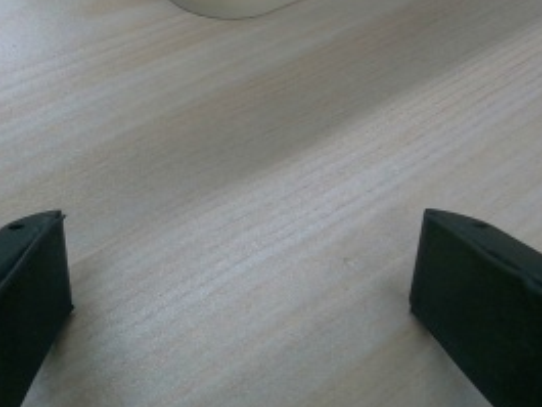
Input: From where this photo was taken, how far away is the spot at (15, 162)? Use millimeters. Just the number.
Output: 118
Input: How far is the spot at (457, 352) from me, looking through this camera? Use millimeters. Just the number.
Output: 86
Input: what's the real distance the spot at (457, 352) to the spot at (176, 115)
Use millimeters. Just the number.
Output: 95
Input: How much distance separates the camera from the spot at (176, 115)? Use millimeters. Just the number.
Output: 133
